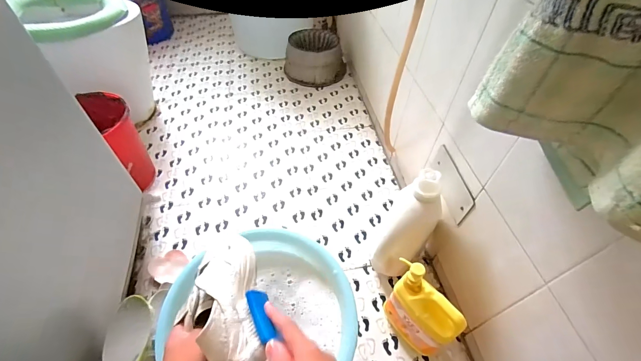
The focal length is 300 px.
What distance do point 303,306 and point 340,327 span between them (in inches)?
3.25

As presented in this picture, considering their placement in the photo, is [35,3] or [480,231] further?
[35,3]

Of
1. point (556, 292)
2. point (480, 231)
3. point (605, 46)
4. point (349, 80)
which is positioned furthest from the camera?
point (349, 80)

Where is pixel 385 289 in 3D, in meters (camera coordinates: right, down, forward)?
(0.179, 0.302, 0.835)

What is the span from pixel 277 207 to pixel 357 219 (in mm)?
267

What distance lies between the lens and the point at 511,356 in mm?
616

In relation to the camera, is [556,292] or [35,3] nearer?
[556,292]

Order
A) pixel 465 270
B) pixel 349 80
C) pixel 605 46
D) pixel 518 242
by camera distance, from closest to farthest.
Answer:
1. pixel 605 46
2. pixel 518 242
3. pixel 465 270
4. pixel 349 80

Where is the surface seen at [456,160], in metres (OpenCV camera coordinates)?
(0.316, -0.047, 0.702)

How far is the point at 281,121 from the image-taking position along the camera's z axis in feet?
4.186

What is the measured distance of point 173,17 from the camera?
180.6cm

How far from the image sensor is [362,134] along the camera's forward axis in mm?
1227

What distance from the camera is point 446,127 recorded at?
72.9 cm

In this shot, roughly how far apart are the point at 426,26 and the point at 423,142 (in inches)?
11.65

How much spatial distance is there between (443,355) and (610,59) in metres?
0.698

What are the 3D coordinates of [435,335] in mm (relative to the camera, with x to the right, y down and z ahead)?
(231, 313, 609)

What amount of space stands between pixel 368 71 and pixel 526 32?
0.963 m

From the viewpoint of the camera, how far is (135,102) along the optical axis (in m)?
1.140

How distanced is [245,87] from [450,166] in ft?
3.406

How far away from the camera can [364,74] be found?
4.261 feet

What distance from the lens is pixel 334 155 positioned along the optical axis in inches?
45.67

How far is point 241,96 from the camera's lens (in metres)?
1.378

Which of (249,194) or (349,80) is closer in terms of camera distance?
(249,194)
